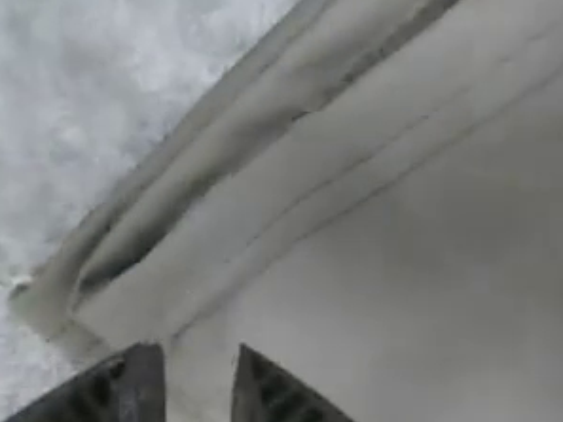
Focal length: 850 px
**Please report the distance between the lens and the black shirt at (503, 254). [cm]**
Approximately 17.8cm.

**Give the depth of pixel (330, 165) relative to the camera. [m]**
Maybe 0.168m.

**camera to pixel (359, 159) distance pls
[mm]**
Roughly 168mm.

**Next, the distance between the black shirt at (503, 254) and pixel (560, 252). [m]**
Just about 0.011m.

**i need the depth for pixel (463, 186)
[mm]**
171mm from the camera.

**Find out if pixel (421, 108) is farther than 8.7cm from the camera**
Yes.

